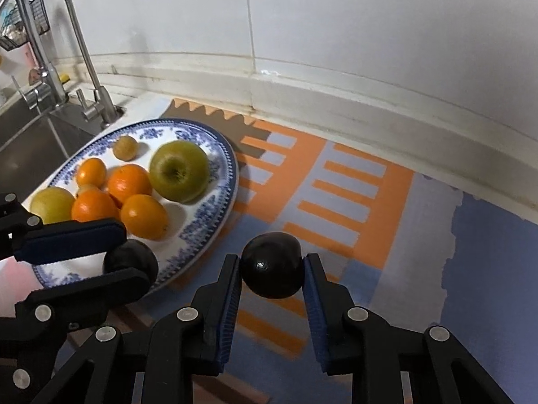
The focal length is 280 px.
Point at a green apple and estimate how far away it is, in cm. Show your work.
Location: (178, 171)
Edges: (172, 201), (186, 140)
Size in the image = √((186 - 172)² + (201 - 140)²) = 63 px
Physical size ≈ 4.8 cm
Depth = focal length · physical size / size in the image = 280 · 4.8 / 63 = 21.3 cm
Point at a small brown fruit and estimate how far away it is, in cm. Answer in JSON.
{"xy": [126, 148], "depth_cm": 25.5}
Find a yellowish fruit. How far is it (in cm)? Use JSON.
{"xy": [52, 204], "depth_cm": 17.5}
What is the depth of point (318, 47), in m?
0.241
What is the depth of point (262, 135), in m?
0.274
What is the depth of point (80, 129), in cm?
37.7
